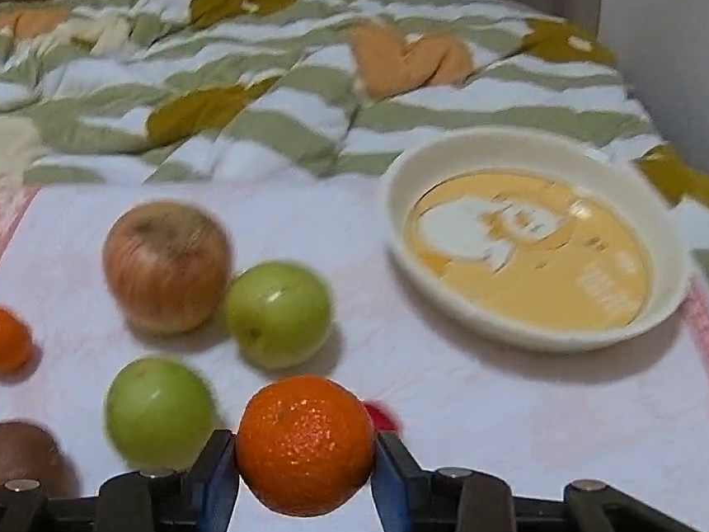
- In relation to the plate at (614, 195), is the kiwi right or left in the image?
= left
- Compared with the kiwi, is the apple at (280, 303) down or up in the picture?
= up
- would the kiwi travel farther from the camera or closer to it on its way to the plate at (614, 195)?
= farther
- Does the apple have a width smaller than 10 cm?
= yes
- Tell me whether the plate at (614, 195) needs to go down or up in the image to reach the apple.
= down
